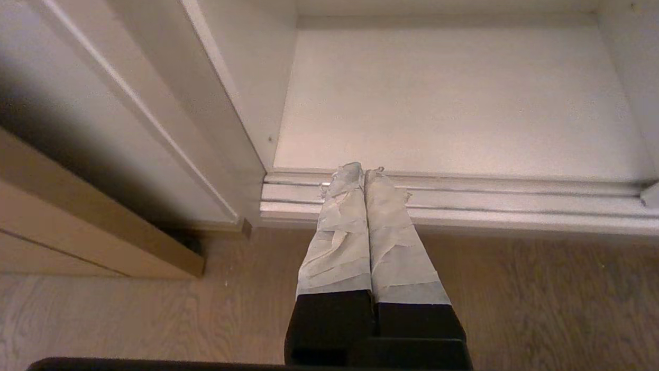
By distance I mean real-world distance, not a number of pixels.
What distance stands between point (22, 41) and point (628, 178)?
92.1cm

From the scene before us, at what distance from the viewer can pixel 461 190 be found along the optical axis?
2.204 feet

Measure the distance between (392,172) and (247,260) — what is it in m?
0.343

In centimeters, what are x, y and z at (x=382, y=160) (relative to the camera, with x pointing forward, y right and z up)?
(69.0, 10.6, 5.0)

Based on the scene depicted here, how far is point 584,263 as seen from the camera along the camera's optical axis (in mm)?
650

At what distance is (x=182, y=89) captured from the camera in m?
0.393

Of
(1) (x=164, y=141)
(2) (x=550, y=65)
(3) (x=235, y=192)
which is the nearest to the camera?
(1) (x=164, y=141)

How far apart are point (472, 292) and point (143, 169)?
0.605m

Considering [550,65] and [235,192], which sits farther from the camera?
[550,65]

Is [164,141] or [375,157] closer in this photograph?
[164,141]

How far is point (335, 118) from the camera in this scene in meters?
0.751

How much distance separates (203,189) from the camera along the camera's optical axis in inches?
21.70

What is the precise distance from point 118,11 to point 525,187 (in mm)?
693

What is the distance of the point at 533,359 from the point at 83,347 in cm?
83.8

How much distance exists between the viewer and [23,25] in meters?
0.287

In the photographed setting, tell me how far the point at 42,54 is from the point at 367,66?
628 mm

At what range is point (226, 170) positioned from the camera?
52.8 cm

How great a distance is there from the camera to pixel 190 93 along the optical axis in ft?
1.343

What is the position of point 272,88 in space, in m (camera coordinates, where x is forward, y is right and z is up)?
(0.684, -0.113, 0.193)

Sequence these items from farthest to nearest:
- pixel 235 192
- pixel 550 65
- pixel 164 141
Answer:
pixel 550 65
pixel 235 192
pixel 164 141

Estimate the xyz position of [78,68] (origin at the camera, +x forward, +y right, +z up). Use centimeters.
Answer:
(32.5, -24.1, 11.2)

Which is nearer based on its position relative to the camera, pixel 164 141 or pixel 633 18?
pixel 164 141

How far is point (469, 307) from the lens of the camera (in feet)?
2.064
